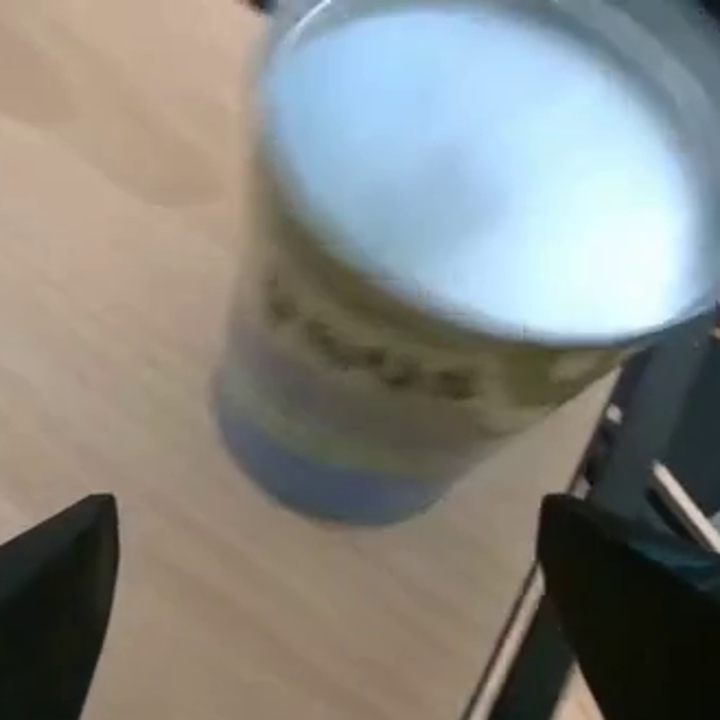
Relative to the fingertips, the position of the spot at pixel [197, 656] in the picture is lower.
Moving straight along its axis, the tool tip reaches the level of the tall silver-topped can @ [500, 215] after 0.5 cm.
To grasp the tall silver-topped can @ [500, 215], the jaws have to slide right.
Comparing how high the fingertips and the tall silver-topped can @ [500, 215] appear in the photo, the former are lower.
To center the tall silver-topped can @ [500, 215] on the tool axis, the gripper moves 2.2 cm right and 4.5 cm up.
